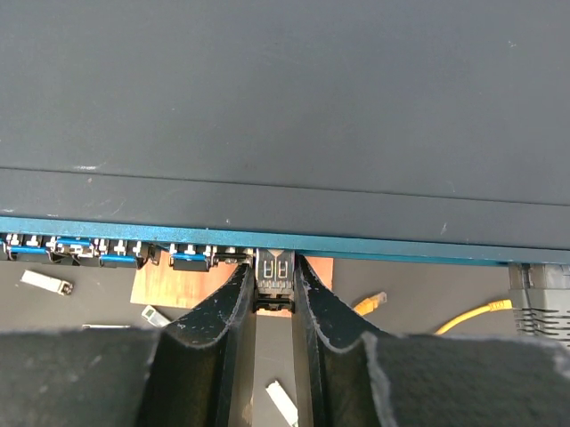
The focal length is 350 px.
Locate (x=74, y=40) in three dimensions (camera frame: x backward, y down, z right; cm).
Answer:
(-12.1, -6.2, -7.4)

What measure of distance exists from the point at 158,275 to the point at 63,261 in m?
0.28

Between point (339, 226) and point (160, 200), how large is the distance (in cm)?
5.9

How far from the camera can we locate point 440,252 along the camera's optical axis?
0.12 m

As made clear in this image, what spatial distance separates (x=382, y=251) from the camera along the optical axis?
11.6 cm

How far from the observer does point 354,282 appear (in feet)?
1.33

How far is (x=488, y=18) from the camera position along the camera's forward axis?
13.5cm

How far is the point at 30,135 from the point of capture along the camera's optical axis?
0.373ft

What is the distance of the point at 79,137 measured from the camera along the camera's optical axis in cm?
11.5

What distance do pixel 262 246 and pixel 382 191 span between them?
1.78 inches

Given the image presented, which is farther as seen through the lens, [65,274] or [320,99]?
[65,274]

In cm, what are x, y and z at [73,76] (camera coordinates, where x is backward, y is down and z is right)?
(-11.9, -4.8, -7.3)

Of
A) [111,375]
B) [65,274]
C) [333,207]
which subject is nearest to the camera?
[111,375]

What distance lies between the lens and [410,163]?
0.12 meters

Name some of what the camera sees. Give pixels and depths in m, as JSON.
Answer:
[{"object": "switch", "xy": [285, 107], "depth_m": 0.122}, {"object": "black plug", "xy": [274, 285], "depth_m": 0.119}]

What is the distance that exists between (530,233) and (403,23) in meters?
0.09

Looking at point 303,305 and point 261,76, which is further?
point 261,76

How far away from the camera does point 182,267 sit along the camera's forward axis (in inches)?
4.77
